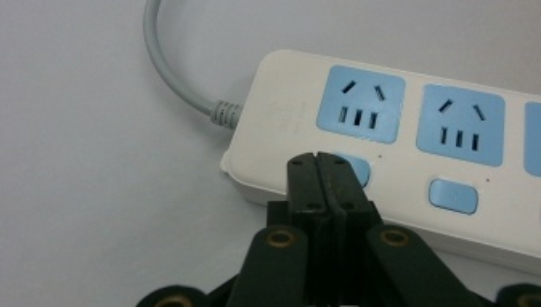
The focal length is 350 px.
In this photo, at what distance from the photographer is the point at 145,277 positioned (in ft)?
0.523

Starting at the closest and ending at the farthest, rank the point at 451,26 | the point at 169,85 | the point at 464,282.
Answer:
the point at 464,282, the point at 169,85, the point at 451,26

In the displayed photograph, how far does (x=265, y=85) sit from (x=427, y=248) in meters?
0.111

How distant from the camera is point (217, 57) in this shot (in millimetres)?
206

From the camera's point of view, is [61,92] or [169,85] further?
[61,92]

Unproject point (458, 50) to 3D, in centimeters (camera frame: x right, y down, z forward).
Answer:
(10.8, -5.9, 19.4)

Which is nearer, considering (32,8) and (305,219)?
(305,219)

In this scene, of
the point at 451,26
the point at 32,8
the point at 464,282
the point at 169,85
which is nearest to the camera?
the point at 464,282

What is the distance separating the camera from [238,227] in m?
0.165

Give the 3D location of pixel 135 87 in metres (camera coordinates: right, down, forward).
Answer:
(-0.076, -0.037, 0.202)

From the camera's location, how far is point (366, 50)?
19.9 cm

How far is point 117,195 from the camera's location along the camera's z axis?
177 millimetres

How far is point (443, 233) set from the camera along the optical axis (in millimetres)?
128

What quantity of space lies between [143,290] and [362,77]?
13.7cm

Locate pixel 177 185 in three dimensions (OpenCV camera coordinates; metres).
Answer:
(-0.046, 0.016, 0.176)

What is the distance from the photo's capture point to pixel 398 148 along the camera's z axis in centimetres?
14.2

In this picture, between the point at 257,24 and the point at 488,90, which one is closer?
the point at 488,90

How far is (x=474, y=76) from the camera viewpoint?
7.34 inches

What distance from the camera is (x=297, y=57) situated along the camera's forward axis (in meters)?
0.165

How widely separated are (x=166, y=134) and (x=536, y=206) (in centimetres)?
17.1

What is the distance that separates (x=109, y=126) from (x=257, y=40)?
96 millimetres

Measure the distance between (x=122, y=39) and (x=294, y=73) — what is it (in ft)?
0.394

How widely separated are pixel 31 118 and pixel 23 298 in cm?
9.6
